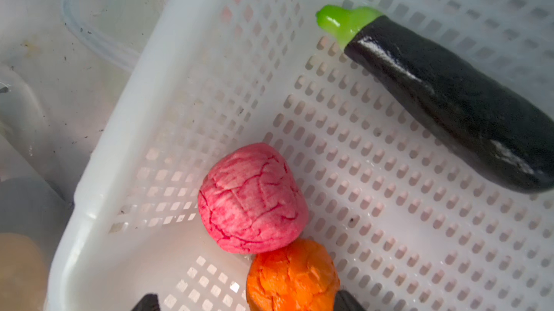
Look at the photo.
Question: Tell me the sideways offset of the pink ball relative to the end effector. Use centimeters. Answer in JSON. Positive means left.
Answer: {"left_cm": -0.7}

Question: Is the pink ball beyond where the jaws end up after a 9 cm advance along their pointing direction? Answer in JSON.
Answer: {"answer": false}

